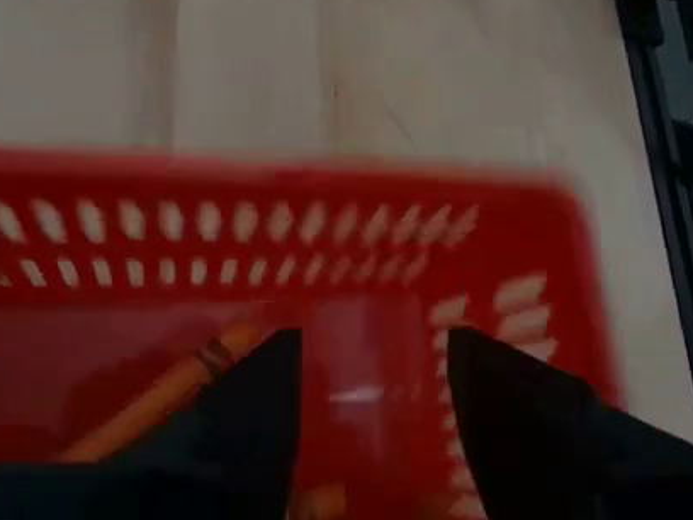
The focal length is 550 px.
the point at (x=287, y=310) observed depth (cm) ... 15.2
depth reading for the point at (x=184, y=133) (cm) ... 15.7
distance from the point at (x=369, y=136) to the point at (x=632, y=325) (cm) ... 12.4
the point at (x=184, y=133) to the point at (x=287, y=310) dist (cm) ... 5.9
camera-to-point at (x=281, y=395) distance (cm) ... 8.0
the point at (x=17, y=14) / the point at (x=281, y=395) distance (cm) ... 13.5
